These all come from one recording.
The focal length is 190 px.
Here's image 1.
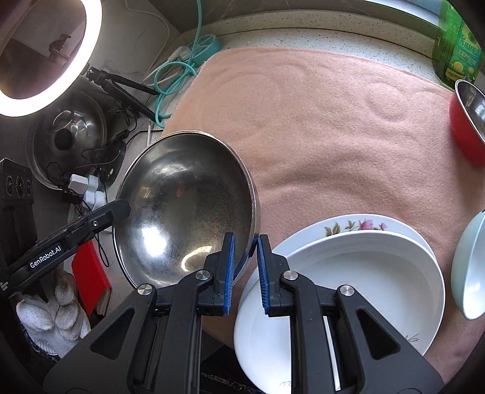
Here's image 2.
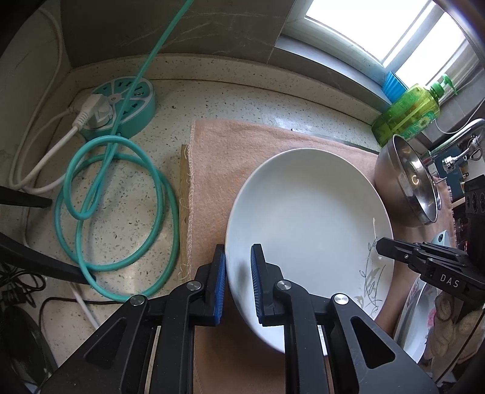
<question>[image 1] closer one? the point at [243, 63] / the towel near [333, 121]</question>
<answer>towel near [333, 121]</answer>
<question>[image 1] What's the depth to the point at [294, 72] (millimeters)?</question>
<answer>215</answer>
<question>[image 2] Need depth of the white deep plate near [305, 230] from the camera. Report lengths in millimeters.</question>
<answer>159</answer>
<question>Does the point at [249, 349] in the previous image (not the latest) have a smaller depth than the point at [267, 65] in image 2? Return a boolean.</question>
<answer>True</answer>
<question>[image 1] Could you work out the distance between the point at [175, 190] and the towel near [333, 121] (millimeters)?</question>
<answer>181</answer>
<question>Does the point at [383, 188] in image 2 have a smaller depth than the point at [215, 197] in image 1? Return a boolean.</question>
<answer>False</answer>
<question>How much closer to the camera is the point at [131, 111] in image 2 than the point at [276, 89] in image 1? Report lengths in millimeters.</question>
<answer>42</answer>
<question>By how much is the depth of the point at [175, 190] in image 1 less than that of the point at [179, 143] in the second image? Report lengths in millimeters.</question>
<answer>36</answer>
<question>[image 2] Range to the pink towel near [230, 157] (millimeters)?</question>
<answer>174</answer>
